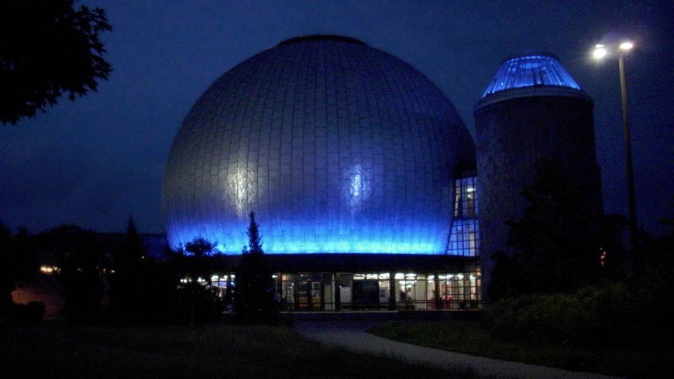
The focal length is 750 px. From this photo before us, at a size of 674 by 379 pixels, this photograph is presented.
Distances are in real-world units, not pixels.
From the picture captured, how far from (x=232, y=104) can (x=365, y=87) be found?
391 inches

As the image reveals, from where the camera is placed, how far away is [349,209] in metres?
50.8

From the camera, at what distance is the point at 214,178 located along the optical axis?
53312mm

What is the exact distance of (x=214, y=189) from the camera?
53.2 m

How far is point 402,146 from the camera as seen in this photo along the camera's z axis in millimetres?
52500

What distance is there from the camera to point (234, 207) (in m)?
52.2

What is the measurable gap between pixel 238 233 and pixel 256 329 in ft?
86.2

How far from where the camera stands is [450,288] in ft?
174

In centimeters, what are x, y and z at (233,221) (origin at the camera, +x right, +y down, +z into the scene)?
(-723, 225, 5238)

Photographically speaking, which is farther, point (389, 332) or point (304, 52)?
point (304, 52)

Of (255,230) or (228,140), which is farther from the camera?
(228,140)

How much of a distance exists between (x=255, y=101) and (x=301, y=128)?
4.72 meters

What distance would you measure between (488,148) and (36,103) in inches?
1384

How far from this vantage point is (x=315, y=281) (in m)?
51.3

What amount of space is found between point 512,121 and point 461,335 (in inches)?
805

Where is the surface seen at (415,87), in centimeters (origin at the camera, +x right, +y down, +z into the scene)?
(601, -784, 5725)

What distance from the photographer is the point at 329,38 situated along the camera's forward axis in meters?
60.6

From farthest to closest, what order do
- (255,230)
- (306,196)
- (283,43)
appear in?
(283,43)
(306,196)
(255,230)

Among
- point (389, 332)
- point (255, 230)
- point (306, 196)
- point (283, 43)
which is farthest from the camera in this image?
point (283, 43)

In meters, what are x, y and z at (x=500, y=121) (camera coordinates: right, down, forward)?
(9.45, -3.95, 43.19)

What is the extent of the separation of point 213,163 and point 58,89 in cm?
4229

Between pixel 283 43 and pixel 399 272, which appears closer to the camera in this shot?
pixel 399 272

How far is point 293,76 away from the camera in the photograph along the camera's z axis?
54.9m
